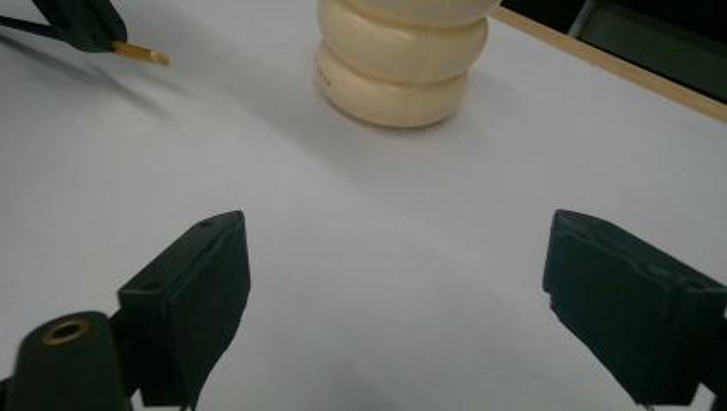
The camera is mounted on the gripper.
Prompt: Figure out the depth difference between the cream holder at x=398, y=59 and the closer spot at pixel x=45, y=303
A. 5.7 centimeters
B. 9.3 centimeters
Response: A

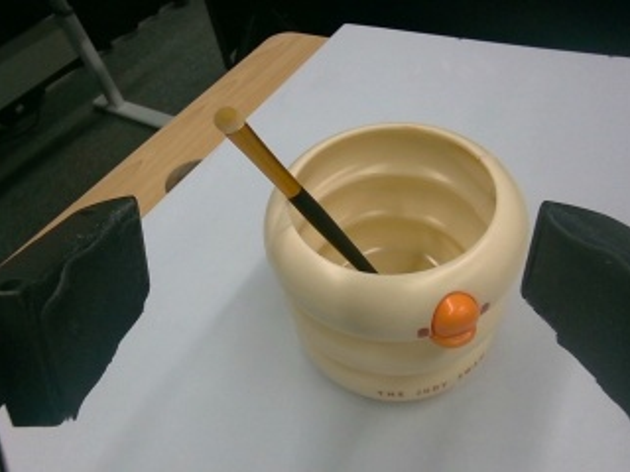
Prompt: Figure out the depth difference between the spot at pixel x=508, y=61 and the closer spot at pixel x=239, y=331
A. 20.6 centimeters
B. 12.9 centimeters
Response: B

